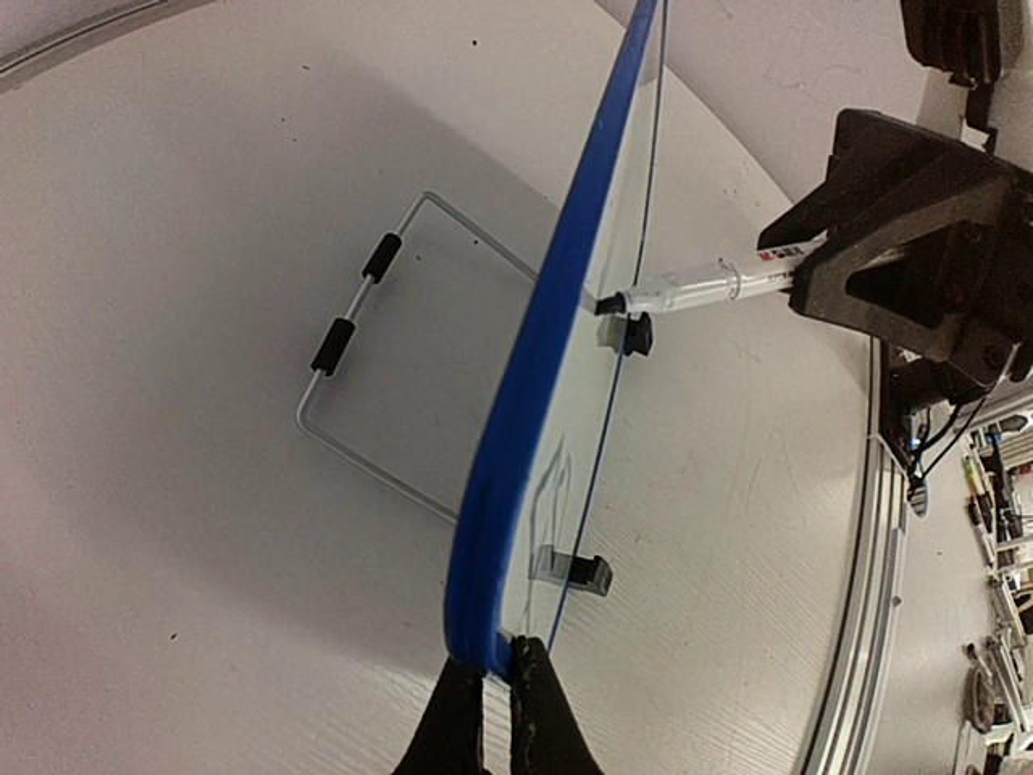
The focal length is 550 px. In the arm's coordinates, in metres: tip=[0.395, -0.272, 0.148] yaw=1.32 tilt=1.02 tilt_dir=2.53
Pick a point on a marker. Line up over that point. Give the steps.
Marker: at (762, 273)
Where the gripper would land: (337, 640)
Error right in the image ≈ 0.047 m
Error up in the image ≈ 0.078 m
Image right, in the arm's axes = (cos(yaw), sin(yaw)) = (cos(1.32), sin(1.32)) = (0.248, 0.969)
Image up, in the arm's axes = (-sin(yaw), cos(yaw)) = (-0.969, 0.248)
Move = error right × image right + error up × image up = 0.047 × (0.248, 0.969) + 0.078 × (-0.969, 0.248) = (-0.064, 0.065) m
Goal = tip + move = (0.395, -0.272) + (-0.064, 0.065) = (0.331, -0.207) m
Distance to move = √((-0.064)² + 0.065²) = 0.091 m
Lined up before the move (within 0.02 m)? 0.091 ≥ 0.02, so no
